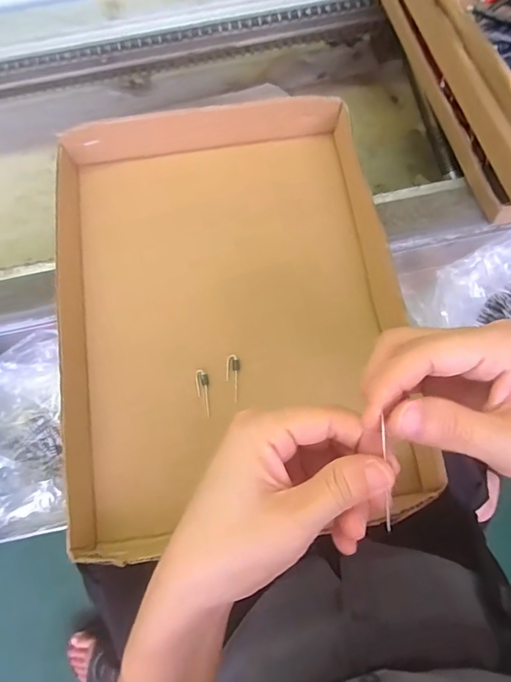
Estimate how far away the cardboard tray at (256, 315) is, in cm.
36.5
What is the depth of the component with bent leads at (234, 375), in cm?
35.0
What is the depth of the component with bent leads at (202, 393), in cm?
34.7
